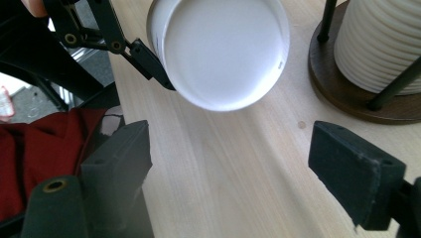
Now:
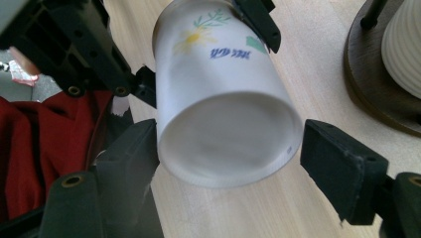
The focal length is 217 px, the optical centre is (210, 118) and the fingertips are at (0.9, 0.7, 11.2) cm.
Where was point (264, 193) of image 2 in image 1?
[251, 184]
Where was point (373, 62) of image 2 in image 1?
[330, 66]
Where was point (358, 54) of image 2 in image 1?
[318, 60]
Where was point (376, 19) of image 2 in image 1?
[328, 35]
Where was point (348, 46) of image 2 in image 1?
[310, 55]
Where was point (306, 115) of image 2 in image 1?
[283, 113]
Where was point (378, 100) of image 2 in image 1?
[337, 93]
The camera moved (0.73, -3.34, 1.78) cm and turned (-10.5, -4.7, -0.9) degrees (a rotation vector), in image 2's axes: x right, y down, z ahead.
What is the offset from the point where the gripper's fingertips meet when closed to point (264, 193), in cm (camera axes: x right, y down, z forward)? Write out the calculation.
Same point in image 1: (251, 184)
Lens distortion: small
With the camera's turn undone = (251, 184) rotated by (10.5, 4.7, 0.9) degrees = (267, 144)
Shift in y = 144 - 193 = -49 px
Pixels from centre = 144 - 118 = 26 px
Depth = (focal length · move down - pixels from centre · move ahead) / shift = (217 · (-3.34) - 26 · 1.78) / (-49) = (-724.78 - 46.28) / (-49) = -771.06 / (-49) = 15.7 cm
Right of the camera = (x - centre x) · depth / focal length = (264 - 210) · 15.7 / 217 = 3.9 cm
Down from the camera = (y - centre y) · depth / focal length = (193 - 118) · 15.7 / 217 = 5.4 cm
From the fingertips = (right, down, depth) - fingertips = (3.9, 5.4, 15.7) - (0.9, 0.7, 11.2) = (3.0, 4.7, 4.5) cm
Between the fingers? no
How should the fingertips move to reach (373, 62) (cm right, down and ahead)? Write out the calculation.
Same point in image 1: (330, 66)
Lens distortion: small
With the camera's turn undone = (330, 66) rotated by (10.5, 4.7, 0.9) degrees = (365, 20)
Shift in y = 20 - 62 = -42 px
Pixels from centre = 20 - 118 = -98 px
Depth = (focal length · move down - pixels from centre · move ahead) / shift = (217 · (-3.34) - (-98) · 1.78) / (-42) = (-724.78 - (-174.44)) / (-42) = -550.34 / (-42) = 13.1 cm
Right of the camera ≈ 10.0 cm
Down from the camera ≈ -3.4 cm
From the fingertips = (right, down, depth) - fingertips = (10.0, -3.4, 13.1) - (0.9, 0.7, 11.2) = (9.1, -4.1, 1.9) cm
Between the fingers? no
